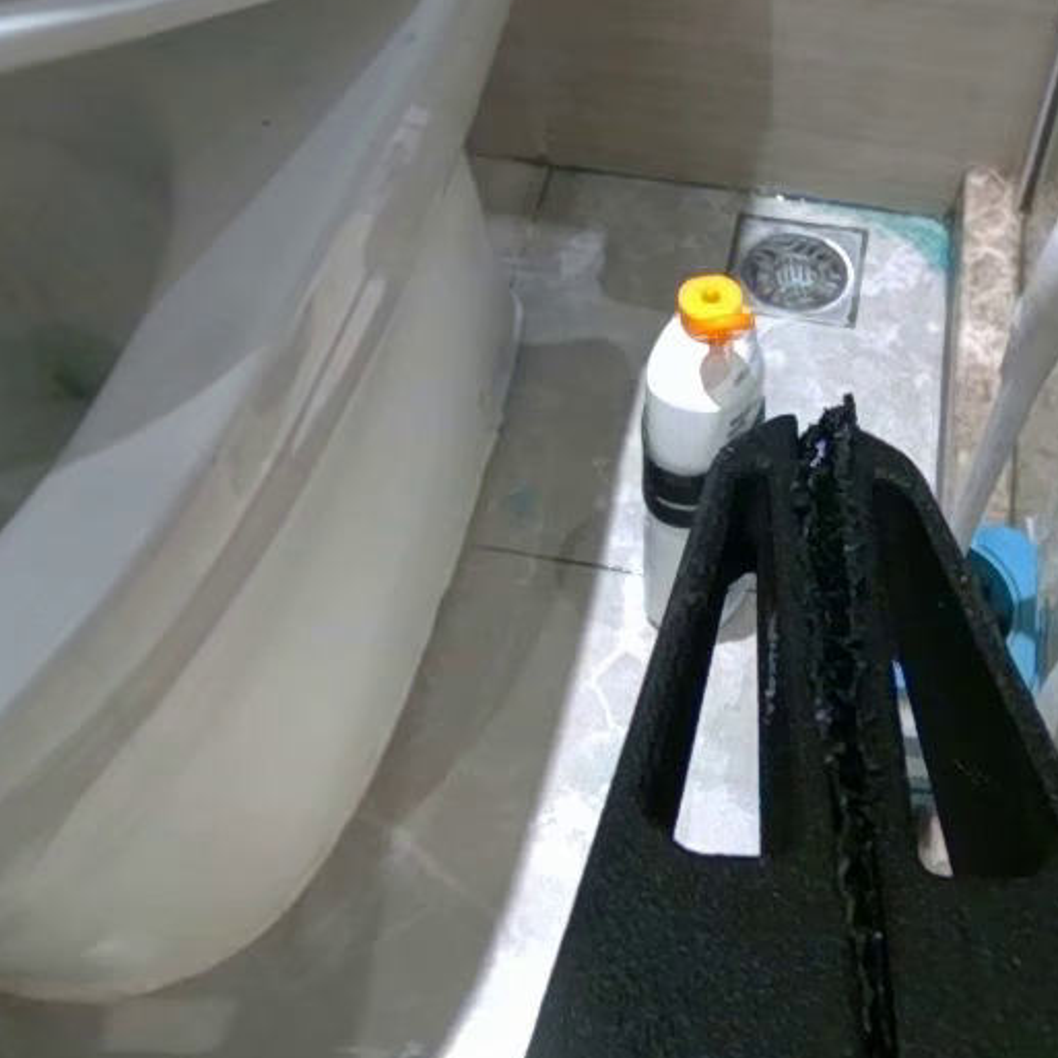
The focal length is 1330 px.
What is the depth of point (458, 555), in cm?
85.1
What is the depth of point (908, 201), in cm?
101.1
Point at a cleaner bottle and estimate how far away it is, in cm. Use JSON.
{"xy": [706, 366], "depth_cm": 63.3}
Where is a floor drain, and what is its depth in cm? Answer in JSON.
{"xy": [788, 256], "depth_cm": 99.6}
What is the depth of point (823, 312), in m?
0.970
